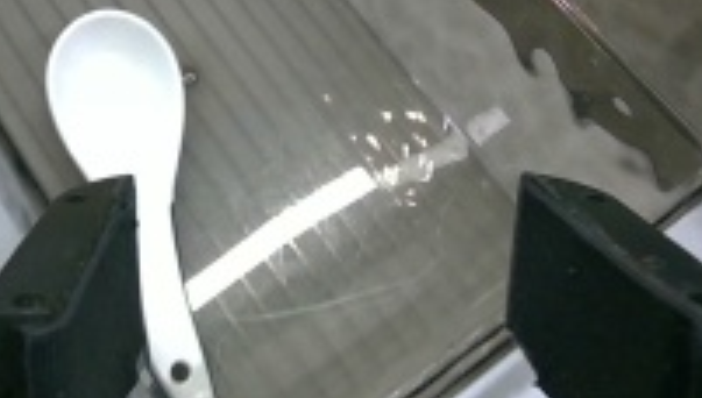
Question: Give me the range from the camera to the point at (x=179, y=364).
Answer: 21.4cm

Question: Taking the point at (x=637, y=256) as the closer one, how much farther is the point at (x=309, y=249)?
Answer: 16.6cm

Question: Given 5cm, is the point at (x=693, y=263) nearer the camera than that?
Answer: no

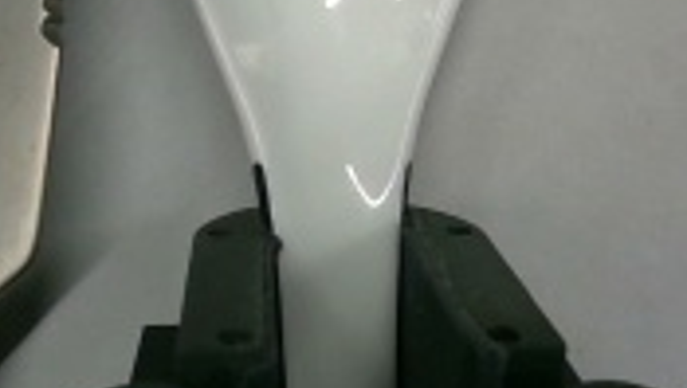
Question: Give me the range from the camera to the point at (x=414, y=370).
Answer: 8.3cm

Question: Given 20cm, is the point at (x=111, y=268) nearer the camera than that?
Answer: yes

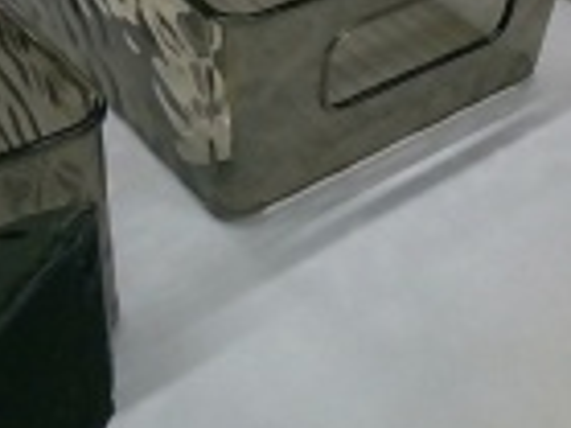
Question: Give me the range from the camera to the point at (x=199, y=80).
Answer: 25.3cm

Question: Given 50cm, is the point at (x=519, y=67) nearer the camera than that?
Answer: yes

